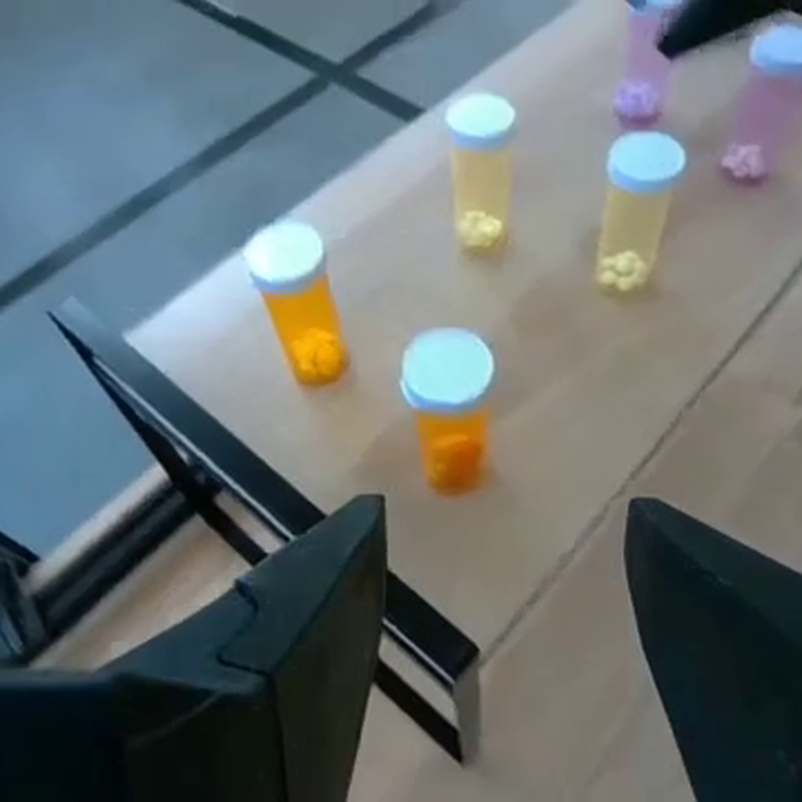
In this image, the depth of the pink bottle at x=785, y=45 is roughly 28.8cm.
distance from the yellow bottle at x=284, y=255 to the white cap at x=446, y=364 is roughly 6.9cm
The true width of the yellow bottle at x=284, y=255 is 2.2cm.
Width-wise, the white cap at x=446, y=364 comes in at 2.6cm.
The estimated depth of the yellow bottle at x=284, y=255 from the camera is 23.1cm.
